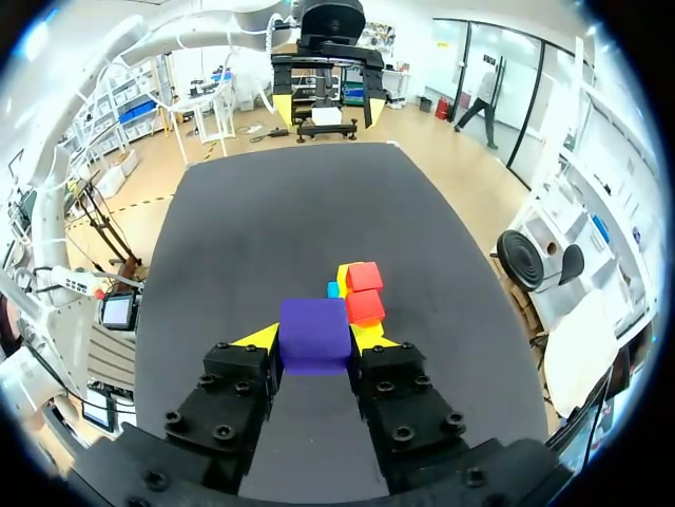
more distant: the purple cube seen at <314, 329> or point <469, 241>: Point <469, 241>.
estimated depth of the red cubes seen at <366, 304>: 0.20 m.
depth reading for point <151, 262>: 0.35 m.
point <505, 189> range from camera: 2.01 m.
point <385, 273> z-depth: 0.36 m.
